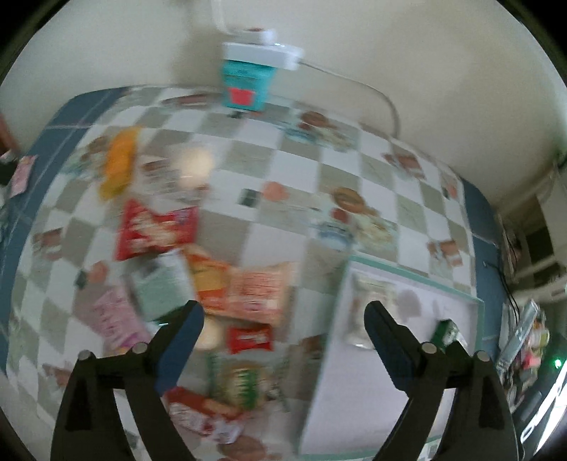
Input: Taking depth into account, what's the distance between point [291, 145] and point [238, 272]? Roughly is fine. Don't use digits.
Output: two hundred nineteen millimetres
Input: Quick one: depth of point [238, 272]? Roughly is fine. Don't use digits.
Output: one hundred ninety millimetres
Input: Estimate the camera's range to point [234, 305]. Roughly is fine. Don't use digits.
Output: one hundred ninety-one millimetres
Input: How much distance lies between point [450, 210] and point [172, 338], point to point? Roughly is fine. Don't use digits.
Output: four hundred seventy-eight millimetres
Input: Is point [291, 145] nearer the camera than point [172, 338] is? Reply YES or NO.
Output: NO
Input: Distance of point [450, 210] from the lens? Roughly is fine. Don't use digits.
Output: three hundred forty millimetres
